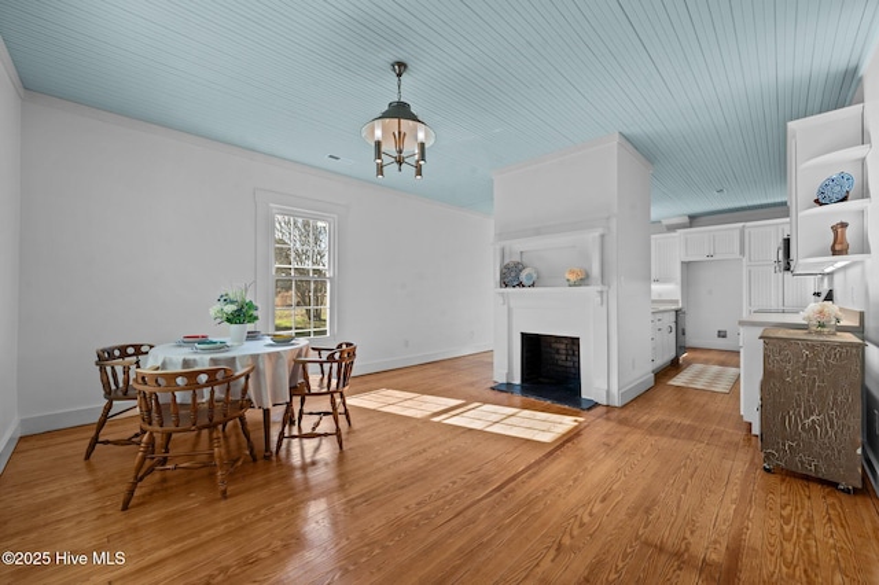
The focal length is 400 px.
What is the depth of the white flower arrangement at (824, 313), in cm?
278.7
